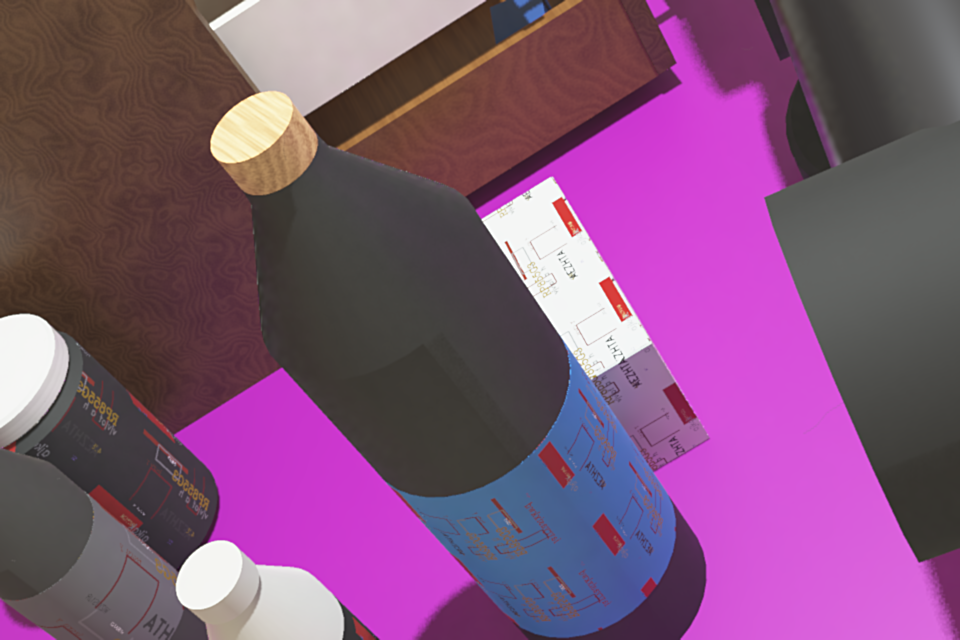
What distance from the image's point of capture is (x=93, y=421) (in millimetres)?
779

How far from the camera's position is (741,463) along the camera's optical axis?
2.409ft

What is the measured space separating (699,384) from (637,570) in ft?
0.47

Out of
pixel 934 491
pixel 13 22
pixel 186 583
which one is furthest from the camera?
pixel 13 22

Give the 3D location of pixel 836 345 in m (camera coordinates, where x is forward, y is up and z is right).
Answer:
(0.387, -0.006, 0.086)

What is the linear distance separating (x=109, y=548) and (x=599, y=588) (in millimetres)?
234

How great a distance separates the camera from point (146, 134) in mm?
786

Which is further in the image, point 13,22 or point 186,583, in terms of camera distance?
point 13,22

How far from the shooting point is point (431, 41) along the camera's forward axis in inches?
39.51

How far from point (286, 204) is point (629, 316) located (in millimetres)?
237

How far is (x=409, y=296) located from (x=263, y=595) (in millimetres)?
172

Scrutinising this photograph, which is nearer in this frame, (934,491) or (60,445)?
(934,491)

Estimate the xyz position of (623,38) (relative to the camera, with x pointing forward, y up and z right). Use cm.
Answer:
(87.2, 15.3, 7.8)

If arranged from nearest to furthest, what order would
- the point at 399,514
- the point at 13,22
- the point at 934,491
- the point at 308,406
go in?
the point at 934,491 < the point at 13,22 < the point at 399,514 < the point at 308,406

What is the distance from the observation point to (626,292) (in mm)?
829

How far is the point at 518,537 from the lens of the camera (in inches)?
24.09

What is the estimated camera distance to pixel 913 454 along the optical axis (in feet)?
1.26

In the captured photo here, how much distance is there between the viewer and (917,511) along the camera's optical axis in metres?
0.40

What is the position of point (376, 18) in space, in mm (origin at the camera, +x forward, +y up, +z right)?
(815, 153, -52)

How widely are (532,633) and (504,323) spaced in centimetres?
18.2

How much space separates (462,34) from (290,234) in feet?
1.64

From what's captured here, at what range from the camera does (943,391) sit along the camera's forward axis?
15.01 inches

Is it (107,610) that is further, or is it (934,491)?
(107,610)
